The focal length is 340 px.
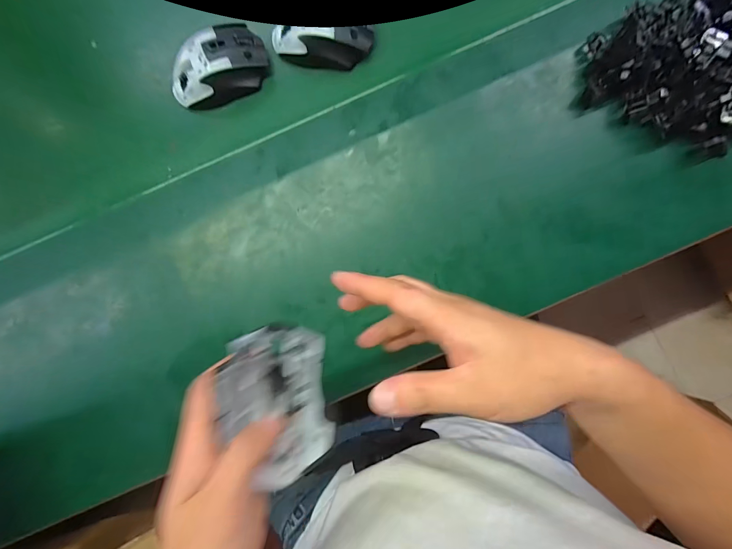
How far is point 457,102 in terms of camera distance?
368mm

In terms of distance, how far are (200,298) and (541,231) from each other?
38.4cm

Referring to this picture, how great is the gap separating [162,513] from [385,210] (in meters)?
0.31

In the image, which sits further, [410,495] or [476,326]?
[410,495]

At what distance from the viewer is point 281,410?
24.5 centimetres

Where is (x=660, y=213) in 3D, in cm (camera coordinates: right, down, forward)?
(31.8, -6.6, 36.6)

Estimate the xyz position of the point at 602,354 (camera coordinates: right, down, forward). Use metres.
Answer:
(0.153, 0.052, 0.219)

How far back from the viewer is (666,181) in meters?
0.37

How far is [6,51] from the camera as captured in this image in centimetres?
79.5

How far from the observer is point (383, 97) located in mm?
376

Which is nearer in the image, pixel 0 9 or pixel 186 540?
pixel 186 540

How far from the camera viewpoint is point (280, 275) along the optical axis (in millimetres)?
378

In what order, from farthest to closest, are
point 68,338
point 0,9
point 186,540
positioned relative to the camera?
point 0,9, point 68,338, point 186,540

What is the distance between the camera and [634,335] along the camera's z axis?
102.6cm

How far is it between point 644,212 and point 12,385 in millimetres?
753

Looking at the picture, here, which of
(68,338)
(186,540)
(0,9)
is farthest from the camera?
(0,9)

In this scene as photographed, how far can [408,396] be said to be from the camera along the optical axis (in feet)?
0.71

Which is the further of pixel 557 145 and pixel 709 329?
pixel 709 329

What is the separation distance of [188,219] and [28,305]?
0.654ft

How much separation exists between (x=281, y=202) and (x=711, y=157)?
46.2 cm

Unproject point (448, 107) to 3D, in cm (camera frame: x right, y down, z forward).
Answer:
(8.9, -18.2, 36.9)

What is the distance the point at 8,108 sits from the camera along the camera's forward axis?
2.749ft

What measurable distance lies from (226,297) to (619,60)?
477 mm
